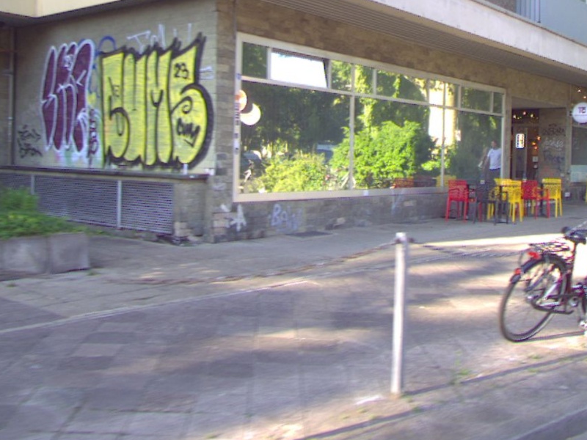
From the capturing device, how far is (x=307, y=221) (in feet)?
39.5

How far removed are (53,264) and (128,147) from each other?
4151 millimetres

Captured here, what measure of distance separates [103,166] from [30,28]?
3.38m

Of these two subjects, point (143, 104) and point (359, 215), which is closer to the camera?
point (143, 104)

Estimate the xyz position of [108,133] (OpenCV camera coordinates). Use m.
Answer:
(-3.05, -1.35, 11.78)

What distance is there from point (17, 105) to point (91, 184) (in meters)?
3.30

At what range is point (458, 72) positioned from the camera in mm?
15879

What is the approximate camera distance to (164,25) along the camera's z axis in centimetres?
1079

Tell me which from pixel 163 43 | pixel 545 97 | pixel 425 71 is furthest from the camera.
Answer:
pixel 545 97

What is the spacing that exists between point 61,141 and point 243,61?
4.01 m

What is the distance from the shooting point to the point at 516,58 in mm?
17083

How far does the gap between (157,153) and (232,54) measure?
188 centimetres

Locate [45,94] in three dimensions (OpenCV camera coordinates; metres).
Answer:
(-4.50, -2.19, 12.91)

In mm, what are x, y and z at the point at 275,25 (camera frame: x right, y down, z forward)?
(-284, -2892, 11065)

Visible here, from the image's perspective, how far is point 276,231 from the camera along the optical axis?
11.4 meters

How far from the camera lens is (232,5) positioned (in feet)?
33.8

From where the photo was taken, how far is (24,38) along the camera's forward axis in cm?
1322

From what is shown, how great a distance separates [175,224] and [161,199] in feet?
1.44

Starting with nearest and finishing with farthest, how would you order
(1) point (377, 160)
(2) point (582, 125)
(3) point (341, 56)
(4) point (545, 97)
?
1. (3) point (341, 56)
2. (4) point (545, 97)
3. (2) point (582, 125)
4. (1) point (377, 160)

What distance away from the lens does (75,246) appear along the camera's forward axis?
9.51 m

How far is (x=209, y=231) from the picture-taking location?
34.1 ft

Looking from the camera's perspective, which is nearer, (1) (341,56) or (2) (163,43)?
(2) (163,43)

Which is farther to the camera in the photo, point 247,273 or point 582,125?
point 582,125
